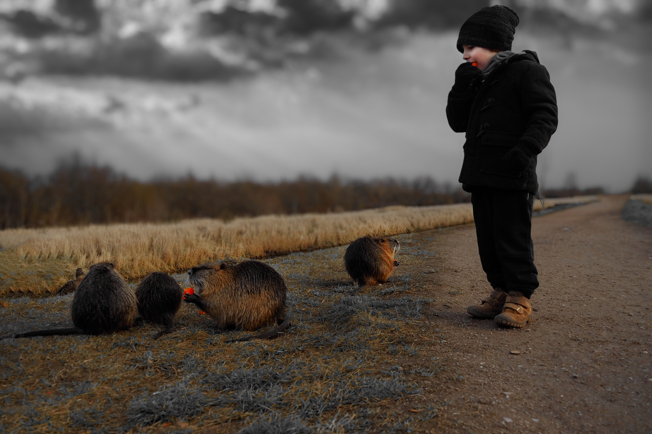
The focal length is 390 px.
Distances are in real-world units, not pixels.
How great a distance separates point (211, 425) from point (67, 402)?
3.83ft

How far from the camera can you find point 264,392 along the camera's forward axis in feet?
9.60

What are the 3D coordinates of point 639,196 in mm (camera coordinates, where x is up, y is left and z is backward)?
(2711, -41852, -52125)

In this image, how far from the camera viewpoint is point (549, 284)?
5988mm

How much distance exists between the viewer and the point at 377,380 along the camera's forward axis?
3027 millimetres

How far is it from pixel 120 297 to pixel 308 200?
142ft

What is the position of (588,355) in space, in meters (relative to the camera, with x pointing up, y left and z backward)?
(-1.24, -2.35, -3.50)

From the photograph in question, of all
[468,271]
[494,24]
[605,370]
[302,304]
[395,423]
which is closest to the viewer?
[395,423]

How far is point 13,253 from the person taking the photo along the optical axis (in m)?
5.38

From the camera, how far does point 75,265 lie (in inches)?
219

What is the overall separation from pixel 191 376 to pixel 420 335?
7.26 ft

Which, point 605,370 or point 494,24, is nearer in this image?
point 605,370

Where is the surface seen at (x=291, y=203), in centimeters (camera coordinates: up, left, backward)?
(170, 429, -4928)

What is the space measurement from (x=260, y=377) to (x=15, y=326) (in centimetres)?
288

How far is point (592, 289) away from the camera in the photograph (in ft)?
18.4

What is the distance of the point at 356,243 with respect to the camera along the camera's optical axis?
5906mm

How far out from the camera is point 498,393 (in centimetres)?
289

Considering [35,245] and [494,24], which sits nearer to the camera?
[494,24]

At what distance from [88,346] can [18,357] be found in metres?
0.53

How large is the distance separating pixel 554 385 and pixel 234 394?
2.45 m

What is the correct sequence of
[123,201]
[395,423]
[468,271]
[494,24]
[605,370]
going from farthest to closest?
[123,201] → [468,271] → [494,24] → [605,370] → [395,423]

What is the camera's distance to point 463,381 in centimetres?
305
